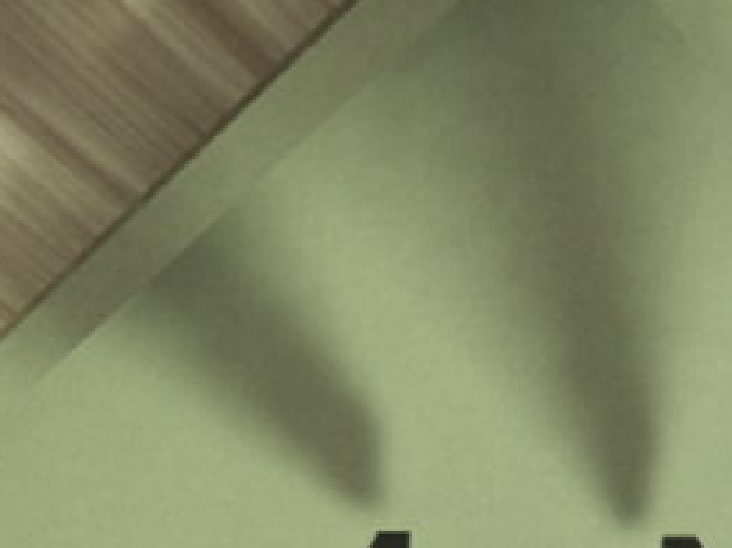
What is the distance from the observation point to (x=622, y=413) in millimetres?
125

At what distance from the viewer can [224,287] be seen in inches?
4.85

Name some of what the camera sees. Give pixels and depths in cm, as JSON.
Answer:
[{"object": "tray", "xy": [474, 388], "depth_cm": 12.6}]

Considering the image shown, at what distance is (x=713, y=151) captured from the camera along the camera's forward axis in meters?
0.106

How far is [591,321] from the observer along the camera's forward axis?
0.119m

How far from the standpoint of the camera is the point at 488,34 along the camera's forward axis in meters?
0.103

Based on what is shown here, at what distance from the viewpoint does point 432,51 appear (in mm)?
105

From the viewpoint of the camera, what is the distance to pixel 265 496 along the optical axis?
13.9 cm

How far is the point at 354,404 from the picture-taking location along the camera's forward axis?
0.129 meters
